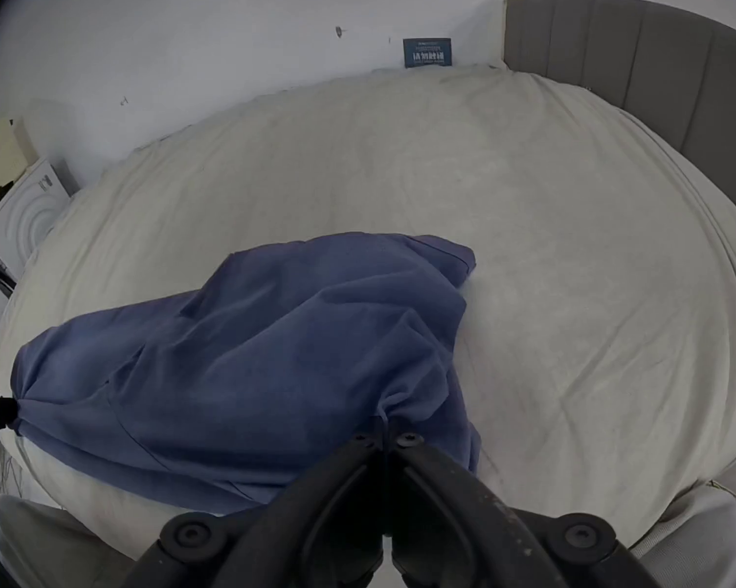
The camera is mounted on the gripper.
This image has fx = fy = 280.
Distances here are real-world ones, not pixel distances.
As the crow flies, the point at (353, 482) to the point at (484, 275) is 155 mm.
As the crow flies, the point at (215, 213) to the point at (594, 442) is 391 mm.
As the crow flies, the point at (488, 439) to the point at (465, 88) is 600 mm.
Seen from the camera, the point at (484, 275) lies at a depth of 178 mm.
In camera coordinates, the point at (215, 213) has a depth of 285 mm.
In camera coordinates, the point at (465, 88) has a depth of 437 mm.
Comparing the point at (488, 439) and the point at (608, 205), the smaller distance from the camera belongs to the point at (488, 439).
